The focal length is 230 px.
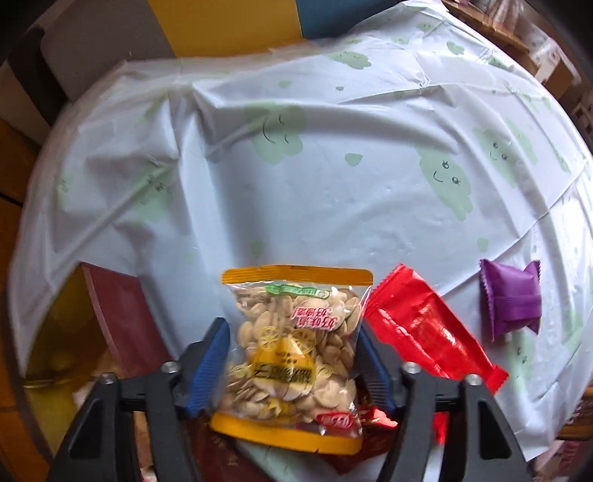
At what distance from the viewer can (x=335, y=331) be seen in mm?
101

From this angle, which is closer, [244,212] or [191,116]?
[244,212]

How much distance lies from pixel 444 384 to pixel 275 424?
0.082 m

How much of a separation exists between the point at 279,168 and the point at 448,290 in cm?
13.9

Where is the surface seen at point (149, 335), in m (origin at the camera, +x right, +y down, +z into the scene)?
(-0.089, 0.055, 0.110)

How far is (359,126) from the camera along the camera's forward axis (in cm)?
15.8

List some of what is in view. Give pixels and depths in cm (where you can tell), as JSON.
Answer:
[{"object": "gold-lined box", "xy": [118, 316], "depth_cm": 9.6}, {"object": "red wrapper", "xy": [427, 331], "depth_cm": 10.6}, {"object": "purple packet", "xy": [511, 299]}]

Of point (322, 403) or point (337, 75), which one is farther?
point (337, 75)

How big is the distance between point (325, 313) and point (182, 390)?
71mm

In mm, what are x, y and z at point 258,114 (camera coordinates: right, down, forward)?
(-29, -100, 161)

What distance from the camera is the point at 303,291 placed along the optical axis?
0.113 metres

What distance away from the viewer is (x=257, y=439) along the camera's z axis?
8.6 centimetres

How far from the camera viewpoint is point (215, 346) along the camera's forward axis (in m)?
0.088

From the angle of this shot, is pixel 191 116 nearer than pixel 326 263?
No

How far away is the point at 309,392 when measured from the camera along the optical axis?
90mm

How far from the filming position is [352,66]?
18.6 centimetres

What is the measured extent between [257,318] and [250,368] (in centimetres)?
2.6

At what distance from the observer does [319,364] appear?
97 mm
